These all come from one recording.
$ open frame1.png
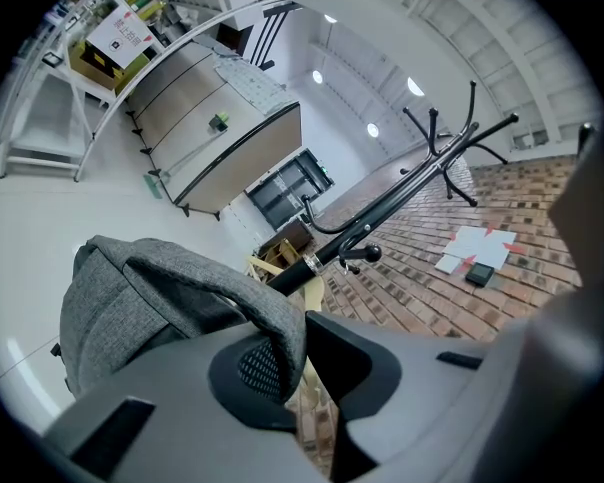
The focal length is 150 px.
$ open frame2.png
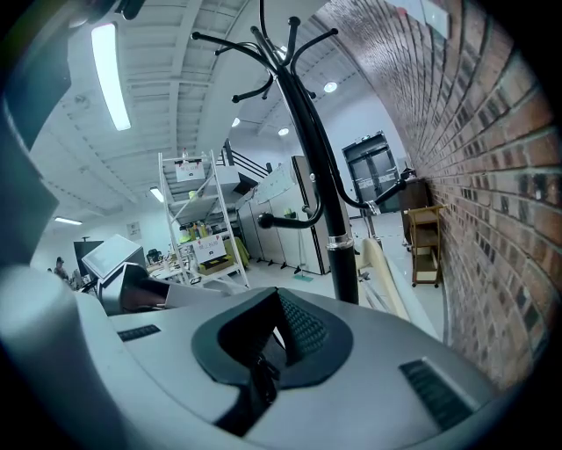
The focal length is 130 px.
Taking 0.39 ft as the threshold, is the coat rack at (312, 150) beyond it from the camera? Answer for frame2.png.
Yes

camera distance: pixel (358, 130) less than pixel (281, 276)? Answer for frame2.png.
No

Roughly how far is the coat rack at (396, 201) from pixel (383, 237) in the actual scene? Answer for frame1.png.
3.0 ft

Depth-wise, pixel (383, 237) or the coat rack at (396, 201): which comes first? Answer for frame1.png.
The coat rack at (396, 201)

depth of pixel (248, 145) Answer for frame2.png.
15.6 ft

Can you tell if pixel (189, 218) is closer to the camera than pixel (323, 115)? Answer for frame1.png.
Yes

